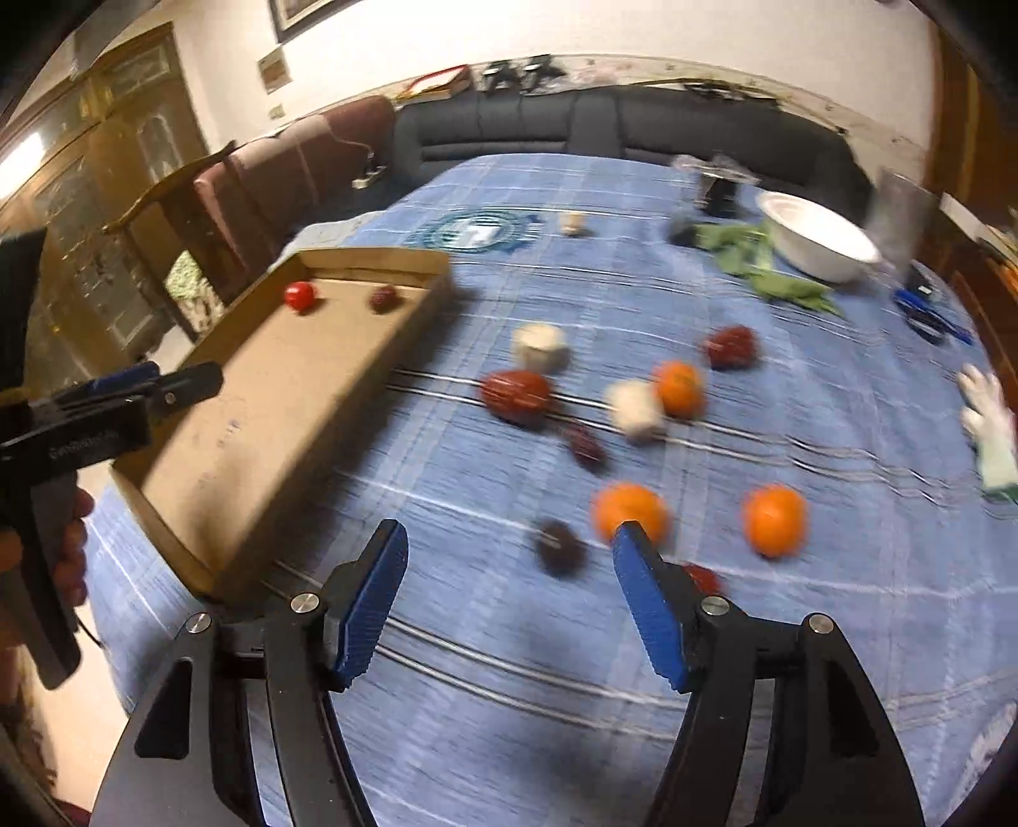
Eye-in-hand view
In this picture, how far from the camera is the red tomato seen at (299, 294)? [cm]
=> 31.2 cm
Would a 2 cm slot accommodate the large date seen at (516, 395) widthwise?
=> No
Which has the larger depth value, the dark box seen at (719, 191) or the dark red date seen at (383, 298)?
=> The dark box
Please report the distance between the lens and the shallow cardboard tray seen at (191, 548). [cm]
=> 19.1 cm
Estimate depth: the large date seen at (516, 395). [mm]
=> 213 mm
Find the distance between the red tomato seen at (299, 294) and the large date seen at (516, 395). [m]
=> 0.243 m
